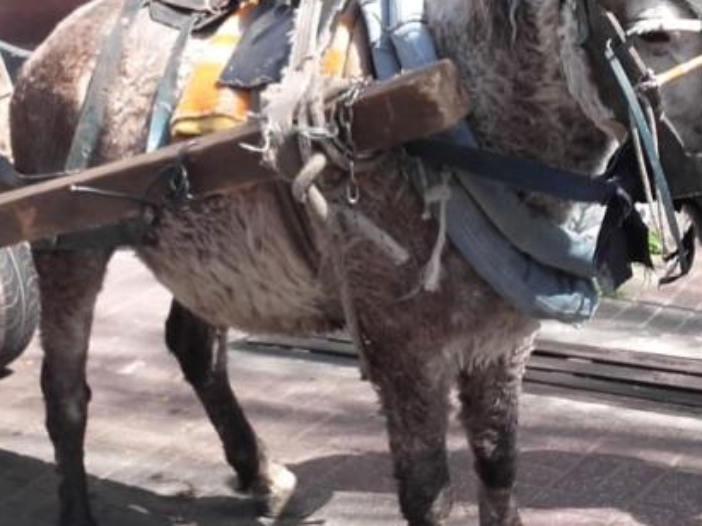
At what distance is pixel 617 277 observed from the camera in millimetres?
3299

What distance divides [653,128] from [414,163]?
631 millimetres

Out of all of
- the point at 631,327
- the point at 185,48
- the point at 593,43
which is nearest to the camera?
the point at 593,43

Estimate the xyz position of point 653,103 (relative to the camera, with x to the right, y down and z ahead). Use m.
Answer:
(0.54, -0.28, 2.77)

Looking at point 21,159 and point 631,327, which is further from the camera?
point 631,327

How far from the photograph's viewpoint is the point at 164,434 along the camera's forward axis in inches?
215

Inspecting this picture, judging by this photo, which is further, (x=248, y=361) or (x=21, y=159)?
(x=248, y=361)

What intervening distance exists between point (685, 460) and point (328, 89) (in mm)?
2149

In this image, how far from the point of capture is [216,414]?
481 centimetres

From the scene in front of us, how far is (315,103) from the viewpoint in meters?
3.13

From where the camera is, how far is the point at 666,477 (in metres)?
4.65

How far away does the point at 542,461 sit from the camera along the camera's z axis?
4857mm

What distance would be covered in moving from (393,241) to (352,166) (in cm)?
26

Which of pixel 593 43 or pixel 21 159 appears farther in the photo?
pixel 21 159

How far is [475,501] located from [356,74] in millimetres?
1788

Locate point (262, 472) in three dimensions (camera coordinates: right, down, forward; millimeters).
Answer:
(-274, 646, 4760)

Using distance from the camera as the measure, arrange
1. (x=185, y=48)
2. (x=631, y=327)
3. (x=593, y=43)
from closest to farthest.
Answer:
(x=593, y=43)
(x=185, y=48)
(x=631, y=327)

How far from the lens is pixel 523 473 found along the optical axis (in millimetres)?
4797

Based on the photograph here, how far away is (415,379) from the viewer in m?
3.48

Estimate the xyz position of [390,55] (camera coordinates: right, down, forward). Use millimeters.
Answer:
(84, -442, 3315)

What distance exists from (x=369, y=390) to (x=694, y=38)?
9.99 feet

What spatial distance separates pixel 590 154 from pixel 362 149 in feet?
1.58

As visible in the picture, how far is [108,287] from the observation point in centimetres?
728
